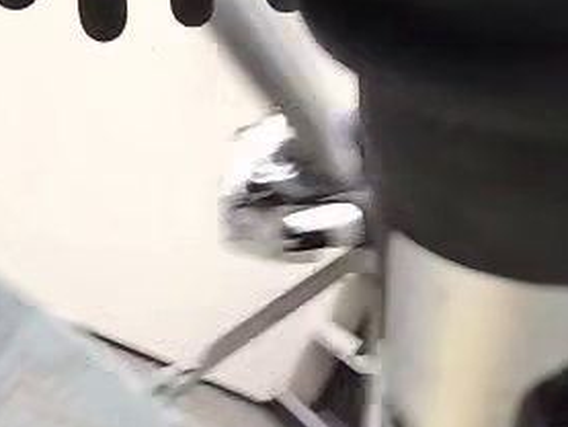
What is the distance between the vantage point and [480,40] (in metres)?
0.068

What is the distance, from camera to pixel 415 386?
12.7cm

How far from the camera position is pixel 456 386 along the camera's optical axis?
120mm

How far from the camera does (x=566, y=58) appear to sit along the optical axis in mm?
67

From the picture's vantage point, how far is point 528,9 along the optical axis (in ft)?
0.214

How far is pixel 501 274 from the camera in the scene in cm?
9.7

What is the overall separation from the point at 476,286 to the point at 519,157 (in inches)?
1.05

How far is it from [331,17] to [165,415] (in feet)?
0.794

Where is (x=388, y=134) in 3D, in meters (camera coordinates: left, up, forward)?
(-0.014, 0.011, 0.087)

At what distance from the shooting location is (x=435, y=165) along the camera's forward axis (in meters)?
0.086

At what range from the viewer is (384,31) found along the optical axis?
0.234 feet

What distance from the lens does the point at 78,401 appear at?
0.964ft

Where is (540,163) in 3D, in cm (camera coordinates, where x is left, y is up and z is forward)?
(-3.0, 0.6, 8.1)

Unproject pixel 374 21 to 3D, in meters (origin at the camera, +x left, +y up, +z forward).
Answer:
(-0.010, 0.022, 0.072)
